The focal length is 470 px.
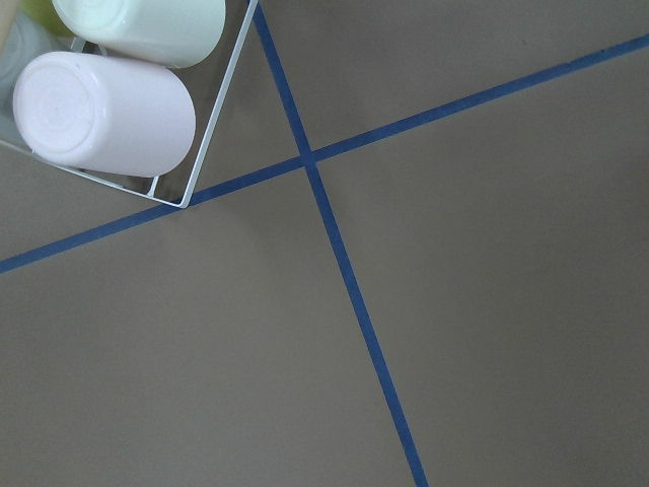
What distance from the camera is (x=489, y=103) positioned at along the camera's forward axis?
1.298 feet

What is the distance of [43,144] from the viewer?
245 mm

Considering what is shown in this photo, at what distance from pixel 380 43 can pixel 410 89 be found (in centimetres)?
4.7

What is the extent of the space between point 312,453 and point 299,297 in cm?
12.8

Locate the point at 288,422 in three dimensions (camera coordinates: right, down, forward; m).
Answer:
(-0.030, 0.146, 0.391)

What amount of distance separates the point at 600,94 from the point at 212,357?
1.288 ft

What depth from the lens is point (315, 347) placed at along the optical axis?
1.287ft

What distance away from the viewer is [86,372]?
394 millimetres

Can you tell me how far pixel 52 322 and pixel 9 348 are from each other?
0.043 meters

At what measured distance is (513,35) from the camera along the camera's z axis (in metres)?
0.397

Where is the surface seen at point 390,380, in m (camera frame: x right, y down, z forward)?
(0.055, 0.112, 0.391)

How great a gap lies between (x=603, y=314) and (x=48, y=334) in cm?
46.4

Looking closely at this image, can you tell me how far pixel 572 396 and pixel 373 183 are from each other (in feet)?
0.789

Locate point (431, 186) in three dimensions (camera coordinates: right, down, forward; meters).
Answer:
(0.089, -0.050, 0.394)

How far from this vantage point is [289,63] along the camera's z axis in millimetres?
399

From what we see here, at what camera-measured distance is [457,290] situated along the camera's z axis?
1.285 feet

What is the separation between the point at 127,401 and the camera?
1.289 feet

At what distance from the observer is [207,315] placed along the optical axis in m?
0.394
